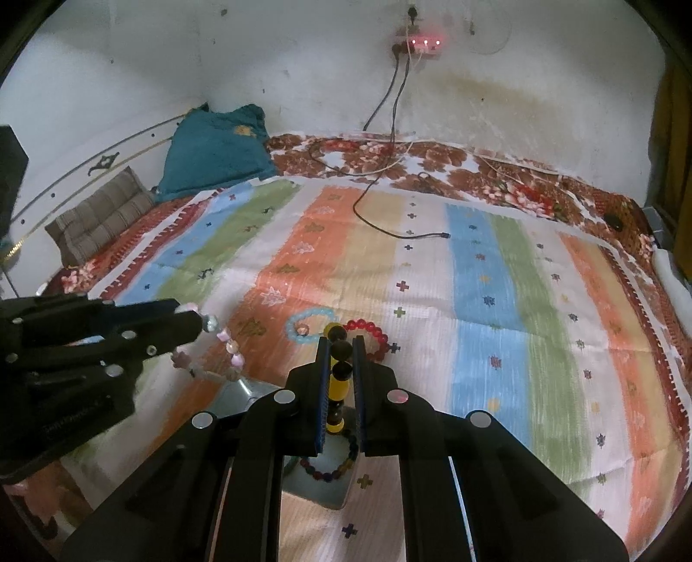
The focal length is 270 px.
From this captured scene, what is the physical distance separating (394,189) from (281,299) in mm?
455

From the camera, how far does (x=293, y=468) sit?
0.703 ft

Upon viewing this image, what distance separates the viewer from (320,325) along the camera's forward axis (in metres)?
0.36

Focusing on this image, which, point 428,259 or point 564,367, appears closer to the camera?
point 564,367

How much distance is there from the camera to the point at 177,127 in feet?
2.71

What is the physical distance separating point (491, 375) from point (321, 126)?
1.02m

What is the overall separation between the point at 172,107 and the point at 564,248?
1.48m

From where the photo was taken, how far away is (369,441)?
2.55 inches

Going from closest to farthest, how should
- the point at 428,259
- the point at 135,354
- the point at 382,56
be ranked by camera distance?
the point at 135,354, the point at 428,259, the point at 382,56

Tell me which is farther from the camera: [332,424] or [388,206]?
[388,206]

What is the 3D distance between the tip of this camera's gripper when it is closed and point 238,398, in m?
0.17

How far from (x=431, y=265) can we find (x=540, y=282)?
230mm

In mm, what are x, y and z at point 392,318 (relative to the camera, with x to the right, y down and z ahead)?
(65, 49, 359)

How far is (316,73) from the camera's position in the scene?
0.78 meters

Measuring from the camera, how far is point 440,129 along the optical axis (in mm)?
804

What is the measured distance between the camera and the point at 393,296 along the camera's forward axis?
39.0 cm

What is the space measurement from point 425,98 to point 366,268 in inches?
28.95

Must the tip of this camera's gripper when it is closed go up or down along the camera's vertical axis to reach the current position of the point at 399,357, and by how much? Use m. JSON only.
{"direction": "down", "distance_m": 0.056}

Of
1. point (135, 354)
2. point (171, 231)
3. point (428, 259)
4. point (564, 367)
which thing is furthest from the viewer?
point (171, 231)

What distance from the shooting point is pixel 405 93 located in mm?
753

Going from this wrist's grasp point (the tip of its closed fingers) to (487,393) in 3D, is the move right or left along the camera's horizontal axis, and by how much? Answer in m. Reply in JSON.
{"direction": "right", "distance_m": 0.171}

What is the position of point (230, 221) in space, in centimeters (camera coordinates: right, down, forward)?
(-26.7, -14.1, 56.5)

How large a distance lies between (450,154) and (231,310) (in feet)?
2.69

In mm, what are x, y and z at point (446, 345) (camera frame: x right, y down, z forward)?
(131, 80, 321)

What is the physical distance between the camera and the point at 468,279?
41.4 centimetres

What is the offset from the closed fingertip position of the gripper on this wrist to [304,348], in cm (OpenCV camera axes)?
(-5.3, 4.7, 20.1)

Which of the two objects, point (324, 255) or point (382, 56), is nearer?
point (324, 255)
